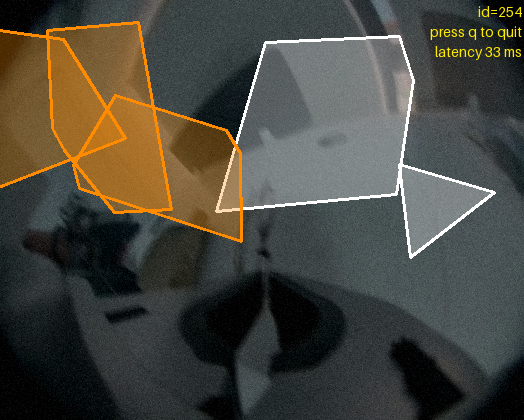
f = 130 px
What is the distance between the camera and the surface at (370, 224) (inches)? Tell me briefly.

The camera is 4.4 inches from the surface at (370, 224).

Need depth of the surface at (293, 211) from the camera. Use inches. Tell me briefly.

Maybe 7.2 inches.

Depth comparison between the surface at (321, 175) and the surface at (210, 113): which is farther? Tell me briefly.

The surface at (210, 113) is further.

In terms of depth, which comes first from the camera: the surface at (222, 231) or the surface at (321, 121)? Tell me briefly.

It's the surface at (222, 231).

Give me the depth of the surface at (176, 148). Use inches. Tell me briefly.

It's roughly 24.8 inches from the lens.

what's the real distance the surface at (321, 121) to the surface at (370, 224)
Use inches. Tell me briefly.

Around 15.0 inches, point to point.

